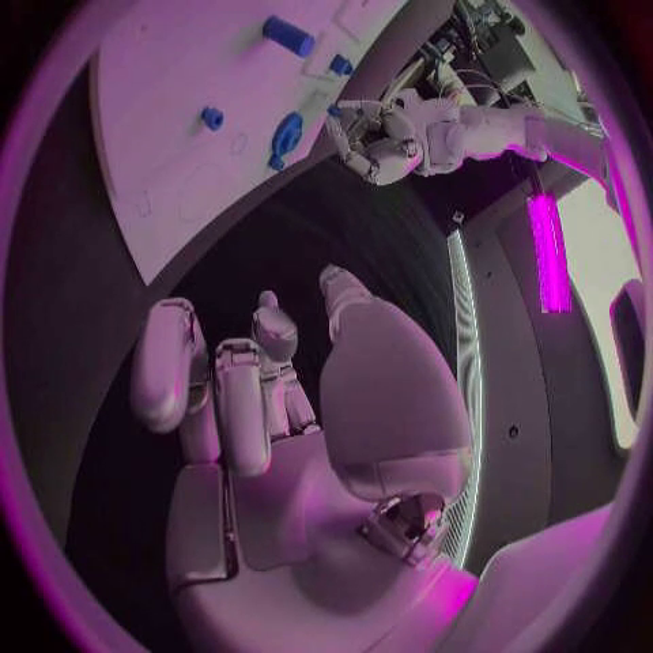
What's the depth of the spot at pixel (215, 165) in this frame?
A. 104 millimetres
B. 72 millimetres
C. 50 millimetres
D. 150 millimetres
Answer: D
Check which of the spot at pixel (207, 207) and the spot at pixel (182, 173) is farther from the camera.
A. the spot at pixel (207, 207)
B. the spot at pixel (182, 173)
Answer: A
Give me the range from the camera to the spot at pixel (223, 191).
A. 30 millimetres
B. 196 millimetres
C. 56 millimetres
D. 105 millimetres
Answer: B
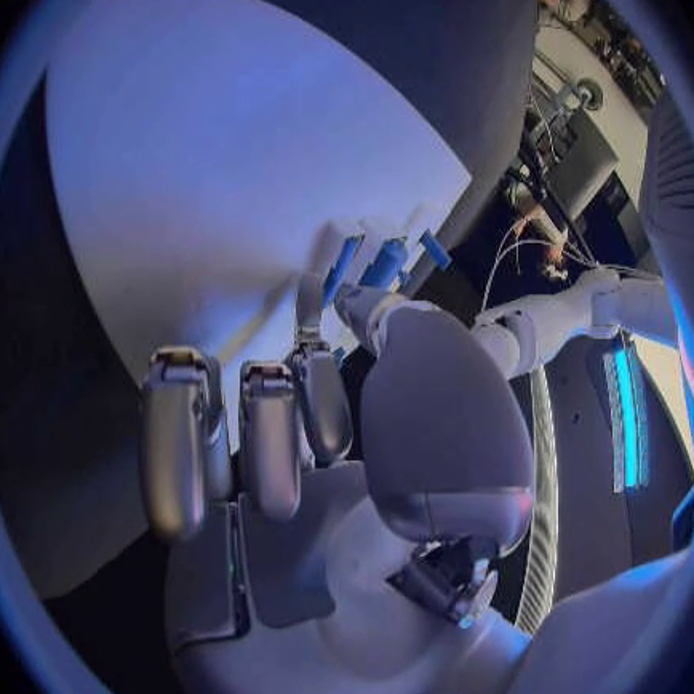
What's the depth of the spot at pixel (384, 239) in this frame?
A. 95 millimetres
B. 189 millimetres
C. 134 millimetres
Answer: C
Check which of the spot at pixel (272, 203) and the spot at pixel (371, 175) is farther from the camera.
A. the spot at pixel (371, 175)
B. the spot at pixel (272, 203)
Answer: A
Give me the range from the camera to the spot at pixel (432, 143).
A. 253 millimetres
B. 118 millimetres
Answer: B
